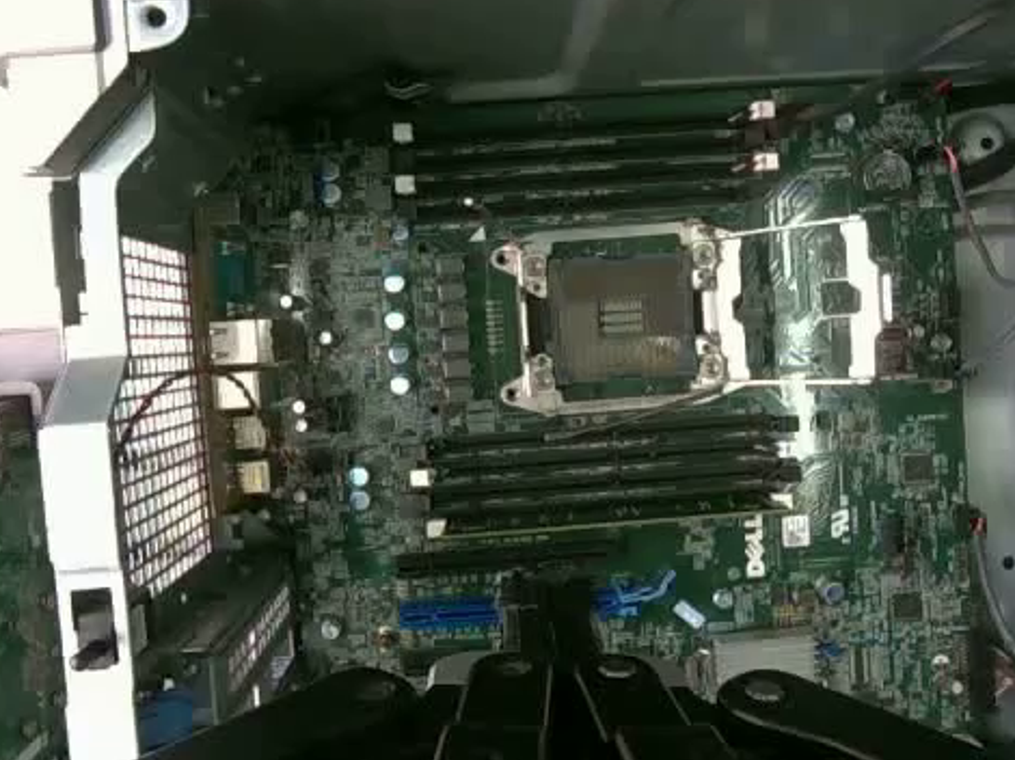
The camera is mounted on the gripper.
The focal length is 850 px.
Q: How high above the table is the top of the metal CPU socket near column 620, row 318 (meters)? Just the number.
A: 0.023
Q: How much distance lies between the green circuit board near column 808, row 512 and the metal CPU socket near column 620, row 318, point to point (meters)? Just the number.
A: 0.114
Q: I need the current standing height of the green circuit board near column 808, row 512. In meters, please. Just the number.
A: 0.065
